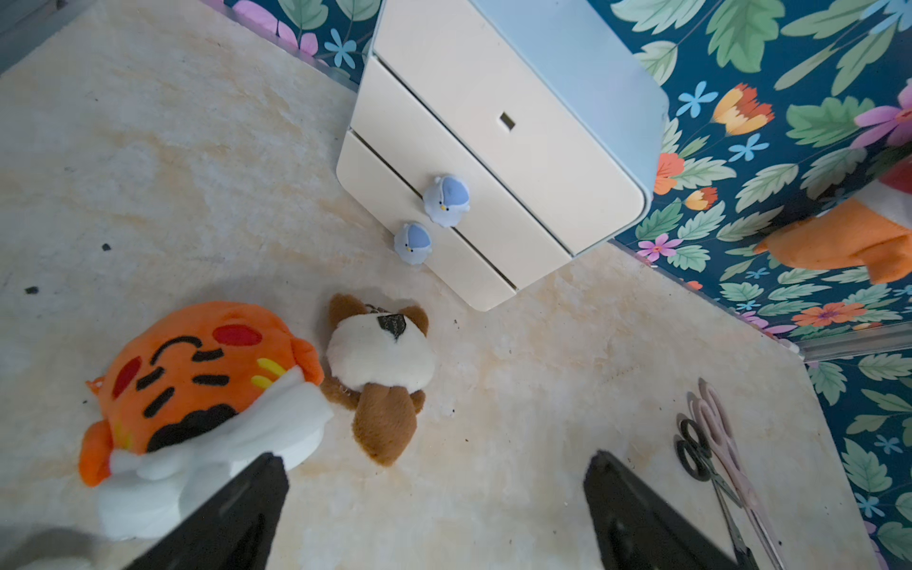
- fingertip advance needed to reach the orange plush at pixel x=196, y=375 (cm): 4.6
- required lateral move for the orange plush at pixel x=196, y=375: left
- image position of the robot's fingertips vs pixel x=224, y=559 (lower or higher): higher
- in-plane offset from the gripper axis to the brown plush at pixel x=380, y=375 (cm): left 3.9 and down 5.0
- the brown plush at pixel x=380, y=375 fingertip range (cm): 11.3
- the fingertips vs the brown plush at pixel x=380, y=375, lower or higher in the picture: lower
